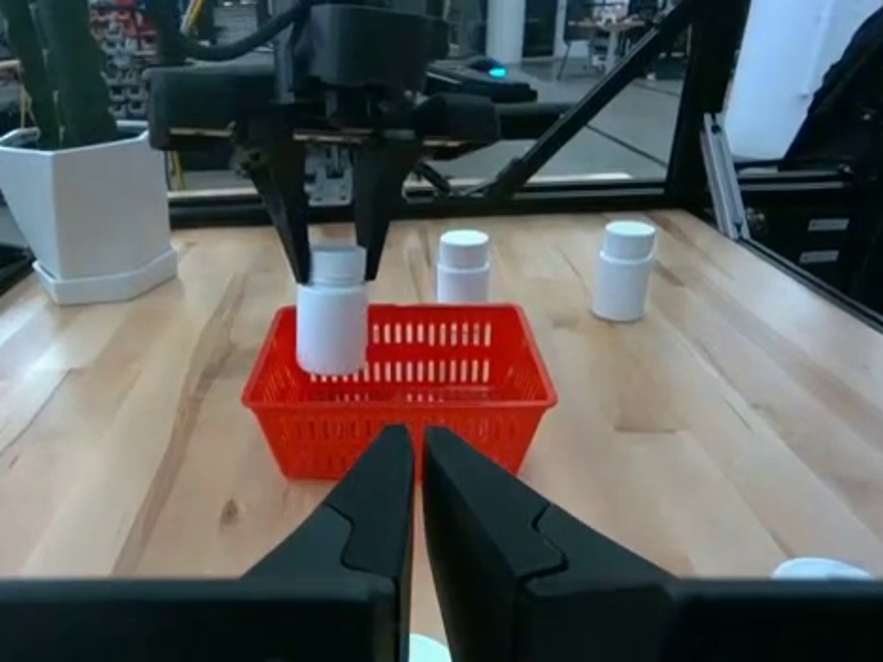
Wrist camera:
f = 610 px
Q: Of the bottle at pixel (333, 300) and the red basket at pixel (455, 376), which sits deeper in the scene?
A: red basket
